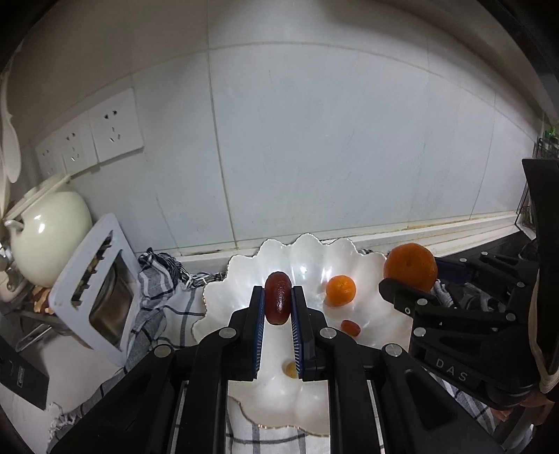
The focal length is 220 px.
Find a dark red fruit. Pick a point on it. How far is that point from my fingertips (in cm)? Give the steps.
Where the fingertips would meet: pixel (276, 293), depth ≈ 13.1 cm
Dark red fruit: pixel (278, 302), depth ≈ 11.5 cm
Forward = object depth − fingertip depth = 11.5 − 13.1 = -1.6 cm
Right of the fingertips ≈ 0.1 cm
Down from the fingertips ≈ 0.1 cm
Distance = √(forward² + right² + down²) = √((-1.6)² + 0.1² + 0.1²) = 1.6 cm
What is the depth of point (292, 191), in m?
0.313
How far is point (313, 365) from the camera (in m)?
0.066
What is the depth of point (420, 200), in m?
0.350
